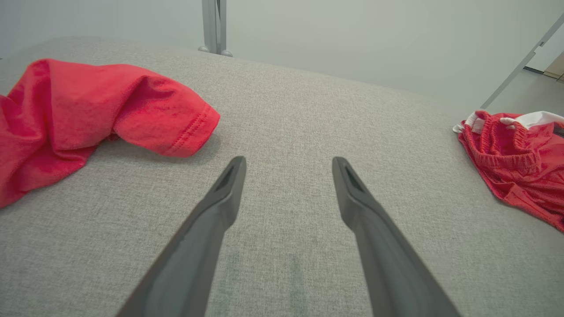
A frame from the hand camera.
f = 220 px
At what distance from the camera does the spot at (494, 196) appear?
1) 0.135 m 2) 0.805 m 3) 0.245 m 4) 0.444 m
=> 3)
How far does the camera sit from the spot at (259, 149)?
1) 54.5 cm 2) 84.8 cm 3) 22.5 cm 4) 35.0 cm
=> 3)
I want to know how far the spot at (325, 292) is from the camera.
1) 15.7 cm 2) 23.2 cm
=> 1)
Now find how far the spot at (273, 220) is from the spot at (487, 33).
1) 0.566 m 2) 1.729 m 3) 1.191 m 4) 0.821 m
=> 4)
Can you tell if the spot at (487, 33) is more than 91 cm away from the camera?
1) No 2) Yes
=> 1)
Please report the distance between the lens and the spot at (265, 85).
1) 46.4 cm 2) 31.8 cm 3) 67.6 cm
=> 2)
